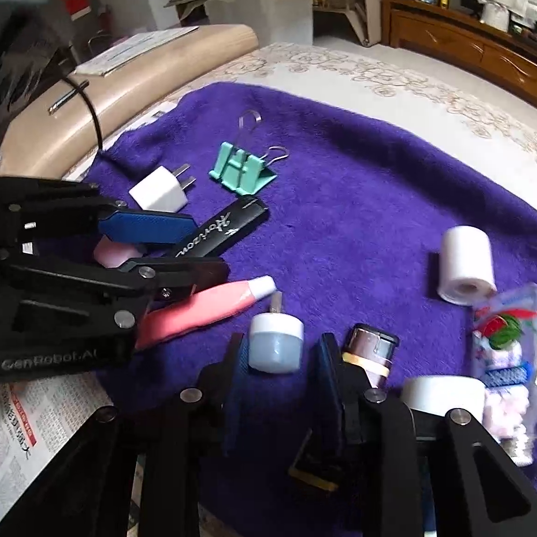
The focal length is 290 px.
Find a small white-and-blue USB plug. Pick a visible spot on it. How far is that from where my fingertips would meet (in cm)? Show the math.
Where the fingertips would meet: pixel (284, 348), depth ≈ 12.9 cm
Small white-and-blue USB plug: pixel (276, 342), depth ≈ 10.8 cm
Ahead = object depth - fingertip depth = 10.8 - 12.9 = -2.1 cm
Right of the fingertips ≈ -0.4 cm
Down from the fingertips ≈ -0.8 cm
Straight-line distance = √(ahead² + right² + down²) = √((-2.1)² + (-0.4)² + (-0.8)²) = 2.3 cm
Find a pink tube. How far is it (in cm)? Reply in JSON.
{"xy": [212, 308], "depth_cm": 13.4}
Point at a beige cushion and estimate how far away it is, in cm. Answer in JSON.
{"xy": [138, 87], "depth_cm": 27.2}
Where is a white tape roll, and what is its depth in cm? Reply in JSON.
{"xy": [444, 393], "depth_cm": 8.3}
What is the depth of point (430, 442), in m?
0.061
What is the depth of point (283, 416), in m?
0.117
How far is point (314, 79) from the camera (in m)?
0.276
